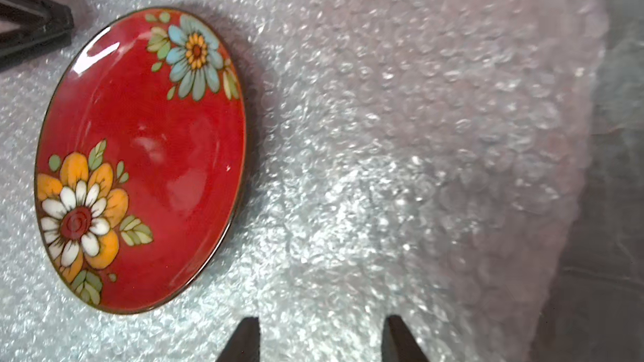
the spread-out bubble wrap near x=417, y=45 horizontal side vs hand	Right
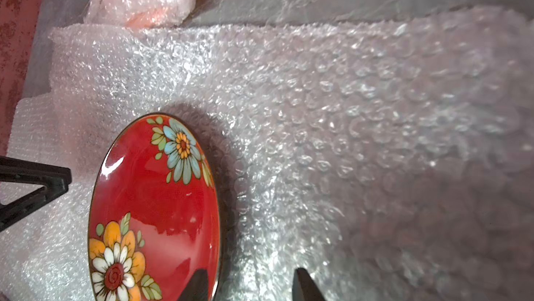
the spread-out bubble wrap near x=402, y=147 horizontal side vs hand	Right
